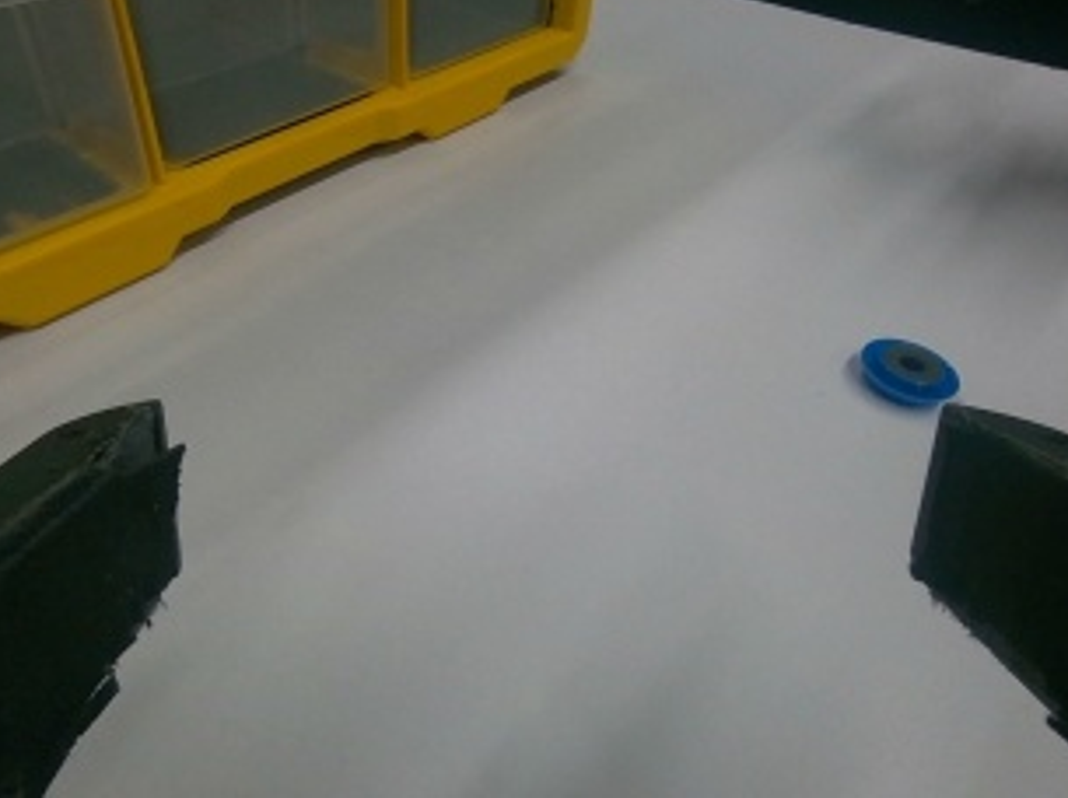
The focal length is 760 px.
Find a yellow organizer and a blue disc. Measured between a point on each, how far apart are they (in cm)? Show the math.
Yellow organizer: at (15, 117), depth ≈ 21.8 cm
Blue disc: at (912, 376), depth ≈ 23.4 cm
Difference across the image ≈ 27.9 cm
Depth difference = 23.4 − 21.8 = 1.6 cm
Total distance = √(difference across the image² + depth difference²) = √(27.9² + 1.6²) = 27.9 cm
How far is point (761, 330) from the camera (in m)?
0.263
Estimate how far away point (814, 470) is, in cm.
21.7
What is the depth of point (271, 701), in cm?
16.0
